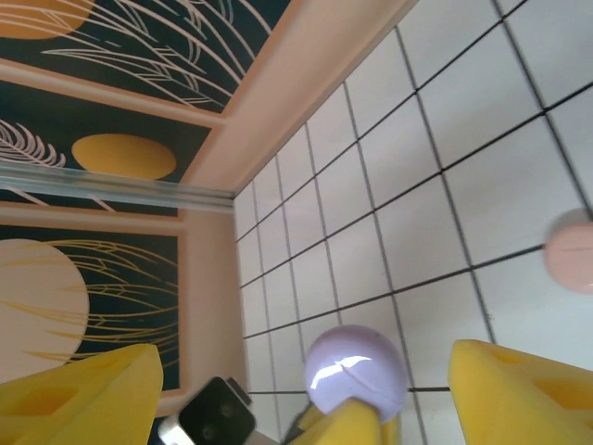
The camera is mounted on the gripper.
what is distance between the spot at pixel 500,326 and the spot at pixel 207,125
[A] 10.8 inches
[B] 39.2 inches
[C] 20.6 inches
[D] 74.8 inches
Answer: C
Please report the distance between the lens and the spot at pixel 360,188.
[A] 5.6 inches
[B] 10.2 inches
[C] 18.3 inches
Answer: C
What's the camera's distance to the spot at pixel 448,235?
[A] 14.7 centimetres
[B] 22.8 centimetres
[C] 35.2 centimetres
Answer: C
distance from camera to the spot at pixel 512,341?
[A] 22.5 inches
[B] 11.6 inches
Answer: B
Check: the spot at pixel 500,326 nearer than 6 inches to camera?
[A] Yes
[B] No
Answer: B
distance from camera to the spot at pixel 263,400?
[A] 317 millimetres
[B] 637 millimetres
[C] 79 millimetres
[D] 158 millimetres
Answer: B
